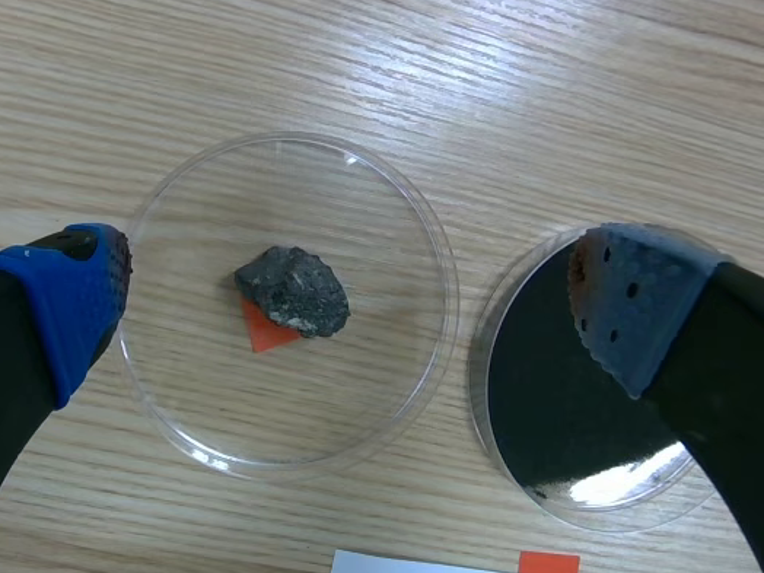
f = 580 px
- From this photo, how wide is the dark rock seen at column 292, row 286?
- 0.030 metres
